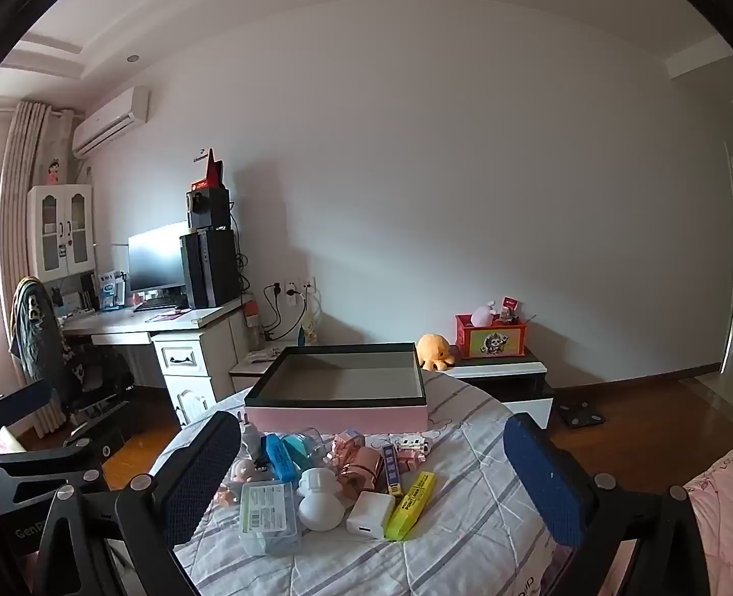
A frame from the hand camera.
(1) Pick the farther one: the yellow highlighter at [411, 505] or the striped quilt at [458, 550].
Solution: yellow highlighter
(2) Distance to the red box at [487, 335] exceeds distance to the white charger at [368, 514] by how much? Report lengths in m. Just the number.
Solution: 1.11
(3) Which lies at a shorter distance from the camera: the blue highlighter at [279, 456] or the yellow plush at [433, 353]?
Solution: blue highlighter
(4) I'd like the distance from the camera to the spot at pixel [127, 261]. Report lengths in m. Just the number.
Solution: 1.71
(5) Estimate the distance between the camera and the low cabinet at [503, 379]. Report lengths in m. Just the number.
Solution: 1.28
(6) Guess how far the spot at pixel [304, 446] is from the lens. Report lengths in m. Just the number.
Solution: 0.35
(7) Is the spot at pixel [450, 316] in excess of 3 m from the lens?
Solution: no
